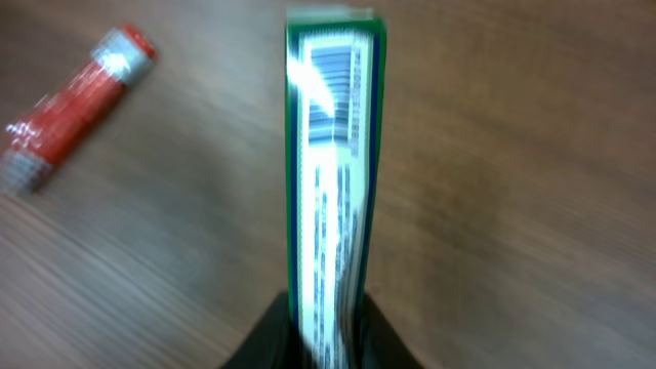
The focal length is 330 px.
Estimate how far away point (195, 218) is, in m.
0.217
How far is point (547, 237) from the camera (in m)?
0.177
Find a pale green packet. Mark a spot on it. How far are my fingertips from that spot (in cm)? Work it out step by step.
Where the fingertips would meet: pixel (324, 305), depth ~ 9.5 cm
Pale green packet: pixel (338, 34), depth ~ 7.2 cm
Ahead = object depth - fingertip depth = 7.2 - 9.5 = -2.3 cm
Right of the fingertips ~ 0.3 cm
Down from the fingertips ~ -6.7 cm
Distance = sqrt(ahead**2 + right**2 + down**2) = sqrt((-2.3)**2 + 0.3**2 + (-6.7)**2) = 7.1 cm
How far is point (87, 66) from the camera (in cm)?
23.6
